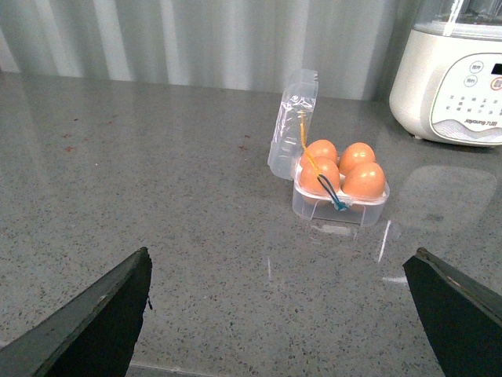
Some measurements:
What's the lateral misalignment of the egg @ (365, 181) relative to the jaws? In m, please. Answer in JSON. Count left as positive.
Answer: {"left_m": -0.106}
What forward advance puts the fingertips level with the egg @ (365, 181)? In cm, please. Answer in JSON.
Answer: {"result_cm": 19.9}
